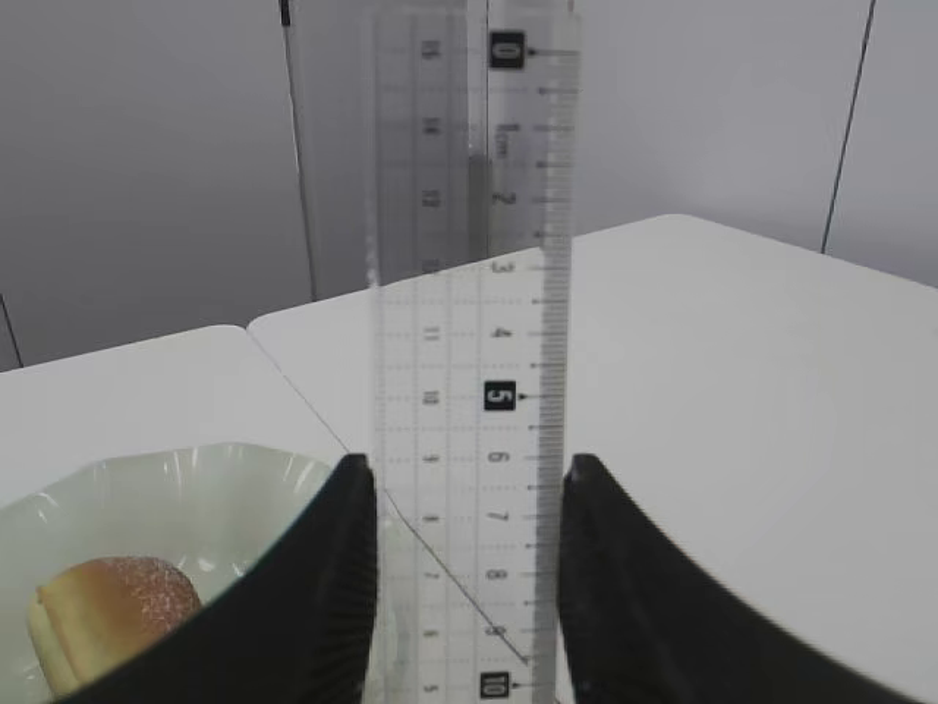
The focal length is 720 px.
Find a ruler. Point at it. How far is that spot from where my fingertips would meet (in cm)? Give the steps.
Where the fingertips would meet: pixel (465, 474), depth ≈ 12.1 cm
Ruler: pixel (474, 84), depth ≈ 10.2 cm
Ahead = object depth − fingertip depth = 10.2 − 12.1 = -1.9 cm
Right of the fingertips ≈ 0.1 cm
Down from the fingertips ≈ -5.9 cm
Straight-line distance = √(ahead² + right² + down²) = √((-1.9)² + 0.1² + (-5.9)²) = 6.2 cm
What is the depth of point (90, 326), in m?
1.02
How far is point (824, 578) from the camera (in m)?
0.38
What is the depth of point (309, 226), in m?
1.15
